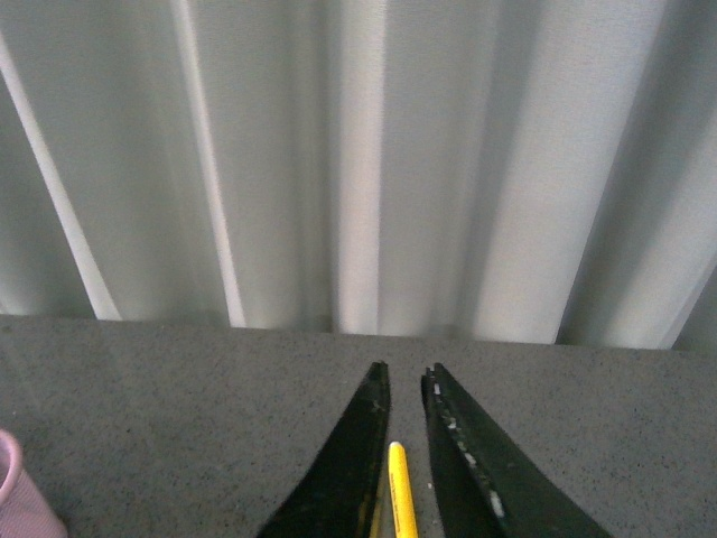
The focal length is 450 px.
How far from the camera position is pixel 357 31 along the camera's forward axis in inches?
13.57

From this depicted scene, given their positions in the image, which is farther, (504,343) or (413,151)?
(504,343)

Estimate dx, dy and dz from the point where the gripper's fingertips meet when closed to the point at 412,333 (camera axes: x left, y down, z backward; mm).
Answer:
(-58, 50, -446)

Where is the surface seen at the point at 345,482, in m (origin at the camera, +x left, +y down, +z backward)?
(0.002, 0.030, -0.064)

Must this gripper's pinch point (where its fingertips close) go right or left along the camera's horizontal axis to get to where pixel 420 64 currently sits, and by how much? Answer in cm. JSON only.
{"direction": "right", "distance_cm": 4.2}

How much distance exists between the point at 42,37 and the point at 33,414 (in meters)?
0.34

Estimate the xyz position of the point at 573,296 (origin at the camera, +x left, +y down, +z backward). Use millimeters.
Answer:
(-238, 24, -495)

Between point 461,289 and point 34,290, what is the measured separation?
518 millimetres

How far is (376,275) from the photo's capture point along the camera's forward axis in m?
0.47

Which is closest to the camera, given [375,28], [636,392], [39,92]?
[375,28]

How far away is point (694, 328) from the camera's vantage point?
515 mm

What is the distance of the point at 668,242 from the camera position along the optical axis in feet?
1.43

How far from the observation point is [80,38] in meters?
0.38

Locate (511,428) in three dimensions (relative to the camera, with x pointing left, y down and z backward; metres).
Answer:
(-0.142, 0.144, -0.415)

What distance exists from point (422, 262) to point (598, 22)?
25.9 centimetres

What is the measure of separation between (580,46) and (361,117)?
0.585ft

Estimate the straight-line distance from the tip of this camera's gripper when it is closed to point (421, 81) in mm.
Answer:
330

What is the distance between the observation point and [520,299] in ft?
1.59

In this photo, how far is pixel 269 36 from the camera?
1.241ft

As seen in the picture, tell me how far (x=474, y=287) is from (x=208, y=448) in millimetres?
322

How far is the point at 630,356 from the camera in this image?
1.632 ft

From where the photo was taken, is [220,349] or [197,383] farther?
[220,349]

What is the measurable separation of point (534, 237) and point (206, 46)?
0.34 metres

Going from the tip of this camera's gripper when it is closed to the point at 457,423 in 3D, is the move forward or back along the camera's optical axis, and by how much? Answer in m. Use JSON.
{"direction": "back", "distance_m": 0.024}

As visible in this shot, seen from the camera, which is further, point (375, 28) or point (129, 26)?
point (129, 26)

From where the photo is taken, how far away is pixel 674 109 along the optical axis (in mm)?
396

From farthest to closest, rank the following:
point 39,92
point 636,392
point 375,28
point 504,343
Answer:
point 504,343, point 636,392, point 39,92, point 375,28
